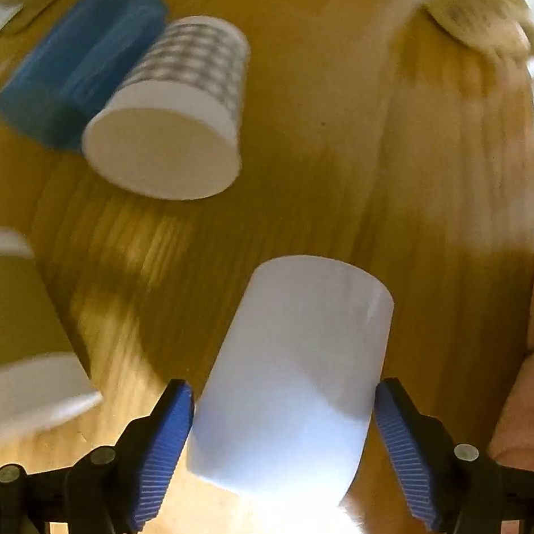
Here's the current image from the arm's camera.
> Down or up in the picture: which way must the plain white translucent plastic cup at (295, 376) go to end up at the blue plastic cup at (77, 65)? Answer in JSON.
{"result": "up"}
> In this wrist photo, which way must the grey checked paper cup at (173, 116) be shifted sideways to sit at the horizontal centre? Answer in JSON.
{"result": "right"}
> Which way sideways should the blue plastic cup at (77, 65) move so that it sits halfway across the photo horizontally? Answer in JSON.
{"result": "right"}
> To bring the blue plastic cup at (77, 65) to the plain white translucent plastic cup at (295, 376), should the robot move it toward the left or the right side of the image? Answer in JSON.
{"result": "right"}
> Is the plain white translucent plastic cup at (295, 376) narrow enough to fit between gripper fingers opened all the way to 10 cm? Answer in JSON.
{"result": true}
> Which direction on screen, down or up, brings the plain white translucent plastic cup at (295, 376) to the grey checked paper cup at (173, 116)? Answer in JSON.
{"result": "up"}
